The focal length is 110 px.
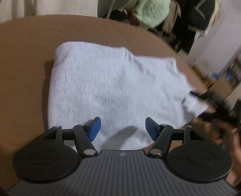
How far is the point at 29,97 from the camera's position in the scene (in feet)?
0.471

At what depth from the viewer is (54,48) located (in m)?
0.241

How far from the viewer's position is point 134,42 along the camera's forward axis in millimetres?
447

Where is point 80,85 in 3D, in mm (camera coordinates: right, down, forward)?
(-64, -15, 162)

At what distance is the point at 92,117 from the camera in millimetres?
154

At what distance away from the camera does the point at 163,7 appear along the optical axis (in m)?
0.827

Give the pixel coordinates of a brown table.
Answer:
[27,45]

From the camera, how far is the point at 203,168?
1.50 inches

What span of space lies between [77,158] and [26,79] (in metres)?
0.207

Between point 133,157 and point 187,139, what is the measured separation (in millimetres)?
41

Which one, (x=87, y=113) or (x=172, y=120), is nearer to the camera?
(x=87, y=113)

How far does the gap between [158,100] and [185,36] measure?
1610 millimetres

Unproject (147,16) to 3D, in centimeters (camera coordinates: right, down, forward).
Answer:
(26.5, -80.6, 93.5)

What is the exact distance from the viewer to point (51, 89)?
141mm

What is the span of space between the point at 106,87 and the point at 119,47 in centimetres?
24.0

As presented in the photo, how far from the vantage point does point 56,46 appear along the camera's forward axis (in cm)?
25.0

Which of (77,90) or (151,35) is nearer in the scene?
(77,90)

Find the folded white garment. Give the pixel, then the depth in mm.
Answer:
(111, 90), 188 mm

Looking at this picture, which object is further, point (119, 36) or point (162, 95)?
point (119, 36)
